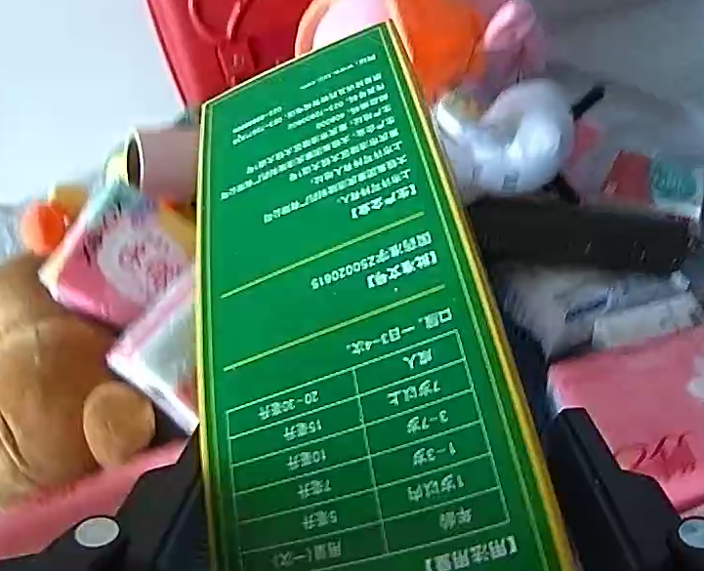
(1) I'd like the distance from the camera to the spot at pixel x=563, y=156. Answer in centimetres. No need to be exact. Tell me briefly.
Solution: I'd say 31 centimeters.
(2) What's the depth to the spot at pixel x=559, y=389 in centimetres? No need to be exact. Tell me briefly.
Solution: Maybe 26 centimeters.
(3) Tell me if the spot at pixel x=703, y=240 is beyond 60 centimeters from the camera. Return a boolean.
Solution: False
(4) Could you figure out which of the spot at pixel x=344, y=303 and the spot at pixel x=62, y=285 is farther away? Tell me briefly.
Solution: The spot at pixel x=62, y=285 is farther.
(5) Tell me whether the spot at pixel x=44, y=63 is closer to the camera than the spot at pixel x=597, y=342. Return a boolean.
Solution: False
(6) how far between the spot at pixel x=559, y=389 and the spot at pixel x=62, y=285
Answer in centimetres. No need to be exact. Tell me briefly.
Solution: The distance is about 26 centimeters.
